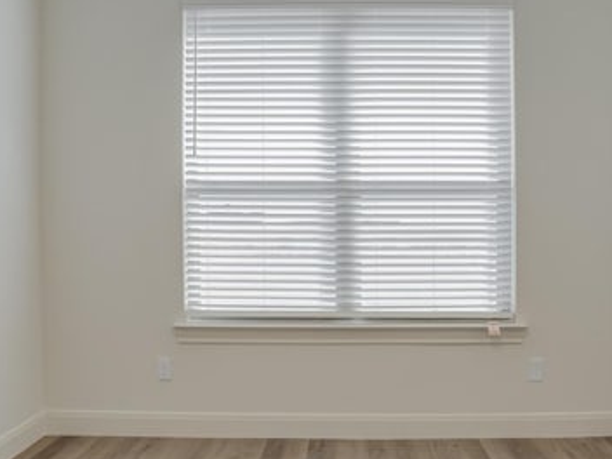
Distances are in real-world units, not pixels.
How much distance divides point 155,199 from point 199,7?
1058 millimetres

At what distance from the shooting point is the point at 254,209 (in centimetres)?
356

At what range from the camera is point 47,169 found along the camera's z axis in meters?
3.65

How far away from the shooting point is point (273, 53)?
3.56 meters

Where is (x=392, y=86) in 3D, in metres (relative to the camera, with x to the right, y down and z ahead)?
(0.47, -0.77, 3.51)

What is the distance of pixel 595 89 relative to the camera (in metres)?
3.46

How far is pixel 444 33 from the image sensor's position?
11.5ft

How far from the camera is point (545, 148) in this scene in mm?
3467

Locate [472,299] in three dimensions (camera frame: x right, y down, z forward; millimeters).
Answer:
(900, 381, 3491)

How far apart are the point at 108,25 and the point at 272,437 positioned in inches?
94.5

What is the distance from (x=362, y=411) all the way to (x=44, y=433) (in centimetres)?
174

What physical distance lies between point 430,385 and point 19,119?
2562 millimetres

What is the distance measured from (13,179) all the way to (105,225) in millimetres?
504

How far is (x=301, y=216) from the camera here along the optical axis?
3.54 metres

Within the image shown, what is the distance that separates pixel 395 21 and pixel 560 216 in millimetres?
1374

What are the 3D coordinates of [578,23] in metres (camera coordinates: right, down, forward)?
(1.47, -1.11, 3.47)

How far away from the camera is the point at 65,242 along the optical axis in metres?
3.64

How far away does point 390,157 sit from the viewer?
351 cm
